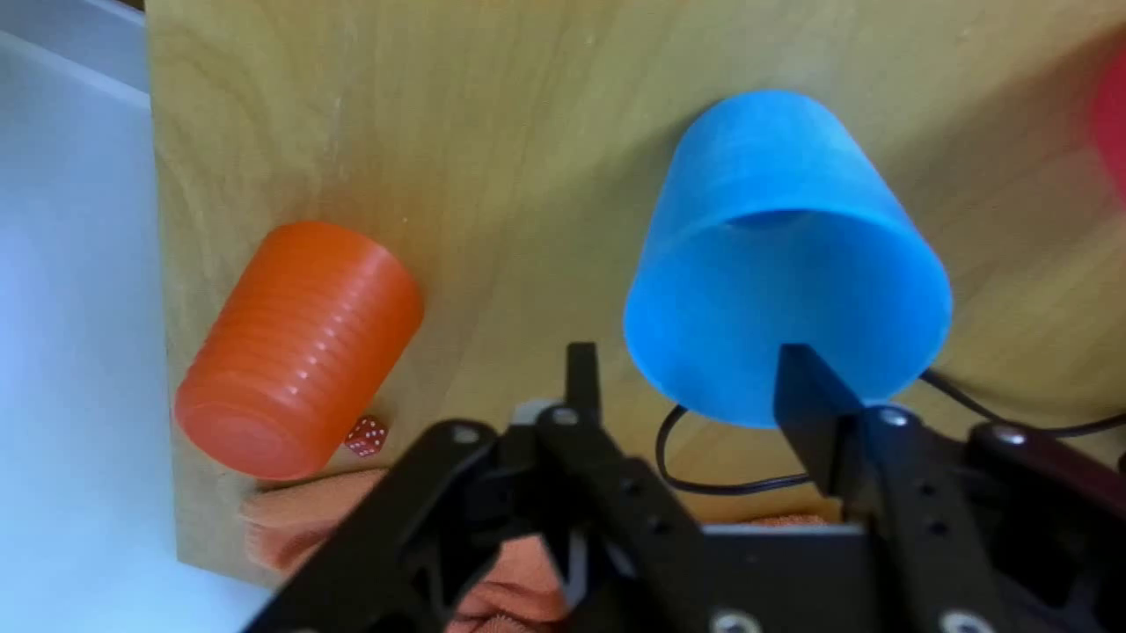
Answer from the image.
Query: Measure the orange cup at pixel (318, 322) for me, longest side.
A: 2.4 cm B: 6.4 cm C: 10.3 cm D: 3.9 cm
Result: C: 10.3 cm
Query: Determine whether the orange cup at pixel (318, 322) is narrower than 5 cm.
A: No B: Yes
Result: A: No
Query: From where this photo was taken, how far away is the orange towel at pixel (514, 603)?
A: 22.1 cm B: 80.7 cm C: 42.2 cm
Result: C: 42.2 cm
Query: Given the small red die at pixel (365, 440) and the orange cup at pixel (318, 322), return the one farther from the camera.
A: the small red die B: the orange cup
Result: A: the small red die
